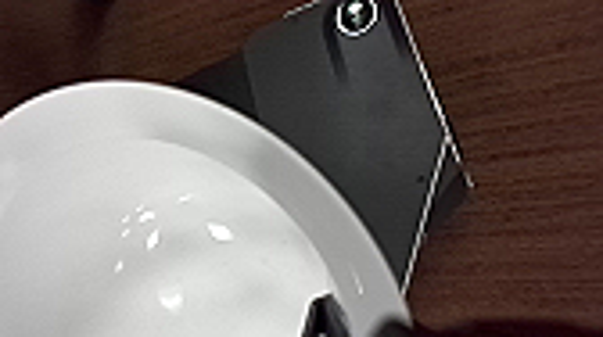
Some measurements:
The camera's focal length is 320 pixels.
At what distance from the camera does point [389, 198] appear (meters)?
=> 0.377
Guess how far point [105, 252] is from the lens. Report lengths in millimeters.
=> 156
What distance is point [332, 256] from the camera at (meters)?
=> 0.137
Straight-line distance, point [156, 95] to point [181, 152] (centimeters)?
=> 3.0
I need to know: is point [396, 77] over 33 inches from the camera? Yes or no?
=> no
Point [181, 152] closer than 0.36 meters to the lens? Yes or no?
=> yes
